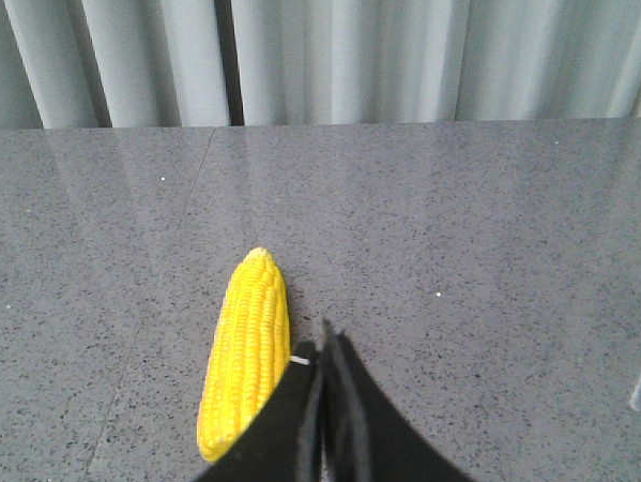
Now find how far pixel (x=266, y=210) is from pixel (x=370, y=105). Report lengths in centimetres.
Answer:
26.0 cm
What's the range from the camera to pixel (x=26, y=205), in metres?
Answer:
0.532 m
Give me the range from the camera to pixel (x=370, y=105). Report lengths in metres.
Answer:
0.697 m
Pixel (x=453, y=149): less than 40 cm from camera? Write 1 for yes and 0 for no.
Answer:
0
